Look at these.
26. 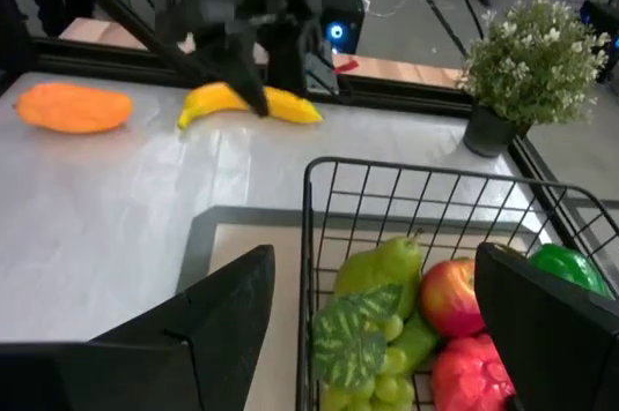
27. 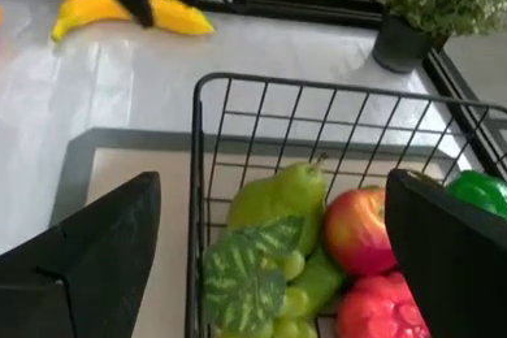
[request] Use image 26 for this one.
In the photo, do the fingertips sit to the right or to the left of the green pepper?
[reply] left
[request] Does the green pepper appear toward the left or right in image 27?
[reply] right
